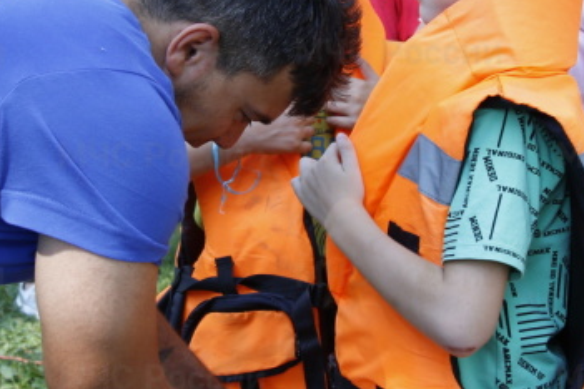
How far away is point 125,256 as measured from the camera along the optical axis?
5.03 feet

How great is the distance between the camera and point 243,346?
2273 millimetres

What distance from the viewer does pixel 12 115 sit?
150 cm

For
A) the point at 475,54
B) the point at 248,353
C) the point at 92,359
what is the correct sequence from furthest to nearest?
the point at 248,353 → the point at 475,54 → the point at 92,359

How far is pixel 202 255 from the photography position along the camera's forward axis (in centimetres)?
235

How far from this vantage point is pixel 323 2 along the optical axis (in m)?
1.84

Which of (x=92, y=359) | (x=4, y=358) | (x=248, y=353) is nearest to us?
(x=92, y=359)

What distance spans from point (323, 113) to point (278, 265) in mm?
333

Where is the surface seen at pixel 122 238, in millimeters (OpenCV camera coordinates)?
(-232, 60, 1523)

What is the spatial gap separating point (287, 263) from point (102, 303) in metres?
0.79

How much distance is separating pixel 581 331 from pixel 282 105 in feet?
2.03

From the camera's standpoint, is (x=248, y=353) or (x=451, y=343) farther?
(x=248, y=353)

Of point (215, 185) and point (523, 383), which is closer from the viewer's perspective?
point (523, 383)

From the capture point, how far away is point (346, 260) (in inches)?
80.3

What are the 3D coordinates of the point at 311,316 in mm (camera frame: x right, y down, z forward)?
(37, 234, 2185)

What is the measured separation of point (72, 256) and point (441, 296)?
61 centimetres

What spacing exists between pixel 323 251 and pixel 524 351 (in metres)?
0.51

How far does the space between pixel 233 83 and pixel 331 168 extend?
25 centimetres

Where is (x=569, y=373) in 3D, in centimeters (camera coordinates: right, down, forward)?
(46, 30, 194)

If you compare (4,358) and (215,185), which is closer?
(215,185)

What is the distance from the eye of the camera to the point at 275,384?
2296mm

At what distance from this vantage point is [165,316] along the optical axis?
233 cm

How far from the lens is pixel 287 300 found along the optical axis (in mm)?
2175
